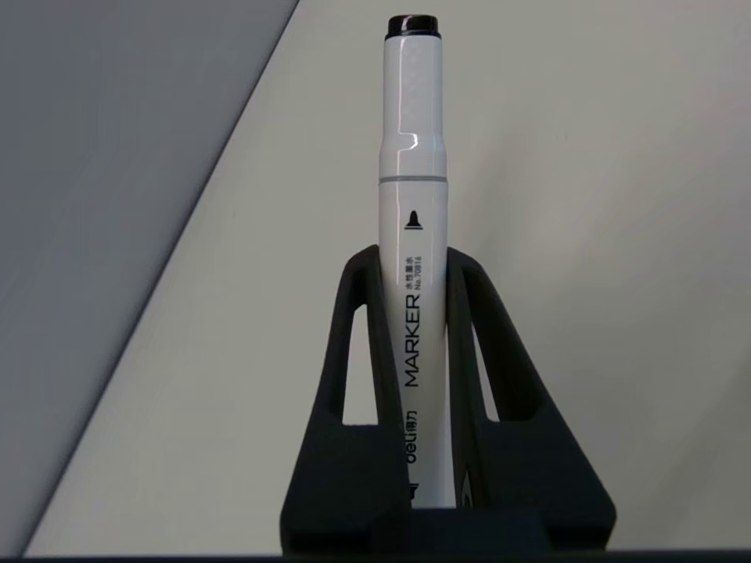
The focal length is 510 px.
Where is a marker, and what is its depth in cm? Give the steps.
Location: (414, 153)
Endpoints: (381, 261), (445, 260)
Size in the image = sqrt((445 - 381)^2 + (261 - 260)^2) = 64 px
True size ≈ 1.5 cm
Distance = focal length * true size / size in the image = 510 * 1.5 / 64 = 12.0 cm
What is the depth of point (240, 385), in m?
0.253
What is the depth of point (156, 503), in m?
0.271
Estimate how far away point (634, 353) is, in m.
0.188
